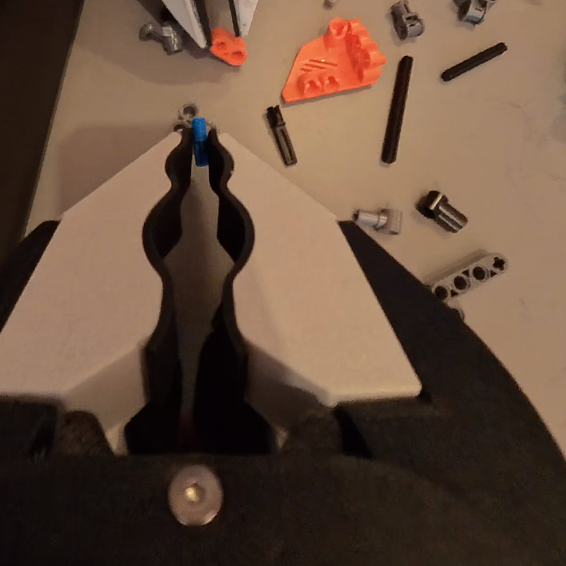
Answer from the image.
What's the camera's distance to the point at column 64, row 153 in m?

0.151 m

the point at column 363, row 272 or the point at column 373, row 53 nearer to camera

the point at column 363, row 272

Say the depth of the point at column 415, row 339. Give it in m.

0.080 m

